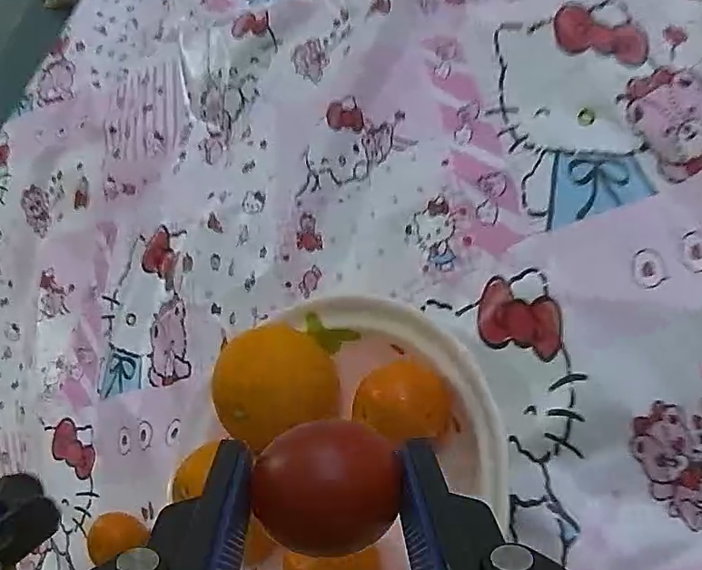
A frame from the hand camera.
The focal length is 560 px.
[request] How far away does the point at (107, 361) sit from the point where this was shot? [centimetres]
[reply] ~38.0 cm
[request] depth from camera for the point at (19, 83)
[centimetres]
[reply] ~57.1 cm
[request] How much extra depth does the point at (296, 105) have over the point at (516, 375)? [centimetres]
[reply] ~13.9 cm
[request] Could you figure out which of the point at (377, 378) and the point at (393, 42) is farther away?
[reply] the point at (393, 42)
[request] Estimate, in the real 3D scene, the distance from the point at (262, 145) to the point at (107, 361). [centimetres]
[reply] ~19.1 cm
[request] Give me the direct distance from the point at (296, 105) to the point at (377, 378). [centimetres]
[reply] ~21.2 cm
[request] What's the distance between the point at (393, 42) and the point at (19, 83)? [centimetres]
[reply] ~50.1 cm
